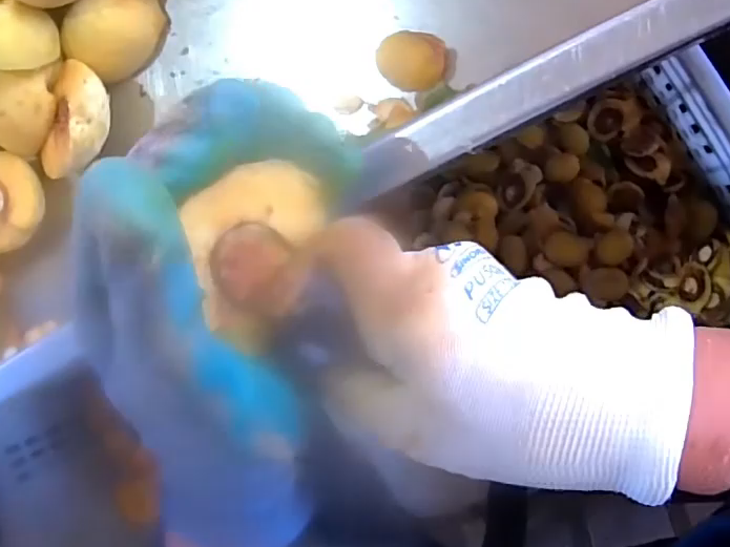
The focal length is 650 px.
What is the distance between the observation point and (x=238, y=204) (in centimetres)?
18.7

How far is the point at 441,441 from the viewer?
17.9cm

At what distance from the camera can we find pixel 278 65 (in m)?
0.302

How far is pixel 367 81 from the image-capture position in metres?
0.291

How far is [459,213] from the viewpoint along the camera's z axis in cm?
53.6

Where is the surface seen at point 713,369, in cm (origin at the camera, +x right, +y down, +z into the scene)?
(10.1, 2.8, 16.6)

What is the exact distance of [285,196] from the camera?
200 millimetres

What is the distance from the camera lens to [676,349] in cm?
17.3

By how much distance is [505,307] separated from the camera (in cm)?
18.2

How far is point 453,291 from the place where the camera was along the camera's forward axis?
182 millimetres
